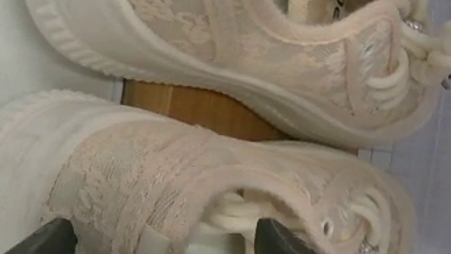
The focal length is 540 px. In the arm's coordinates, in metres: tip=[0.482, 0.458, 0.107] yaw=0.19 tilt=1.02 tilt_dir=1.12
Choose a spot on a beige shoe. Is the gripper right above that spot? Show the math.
Beige shoe: at (164, 197)
Spot straight below the gripper: (161, 234)
Offset right in the picture ≈ -0.008 m
Offset up in the picture ≈ 0.013 m
Picture right, in the arm's axes = (cos(yaw), sin(yaw)) = (cos(0.19), sin(0.19)) = (0.982, 0.189)
Picture up, in the arm's axes = (-sin(yaw), cos(yaw)) = (-0.189, 0.982)
Move = offset right × picture right + offset up × picture up = -0.008 × (0.982, 0.189) + 0.013 × (-0.189, 0.982) = (-0.010, 0.011) m
Goal = tip + move = (0.482, 0.458) + (-0.010, 0.011) = (0.472, 0.469) m
Length of the move = √((-0.010)² + 0.011²) = 0.015 m
Lined up (within 0.02 m)? 0.015 < 0.02, so yes
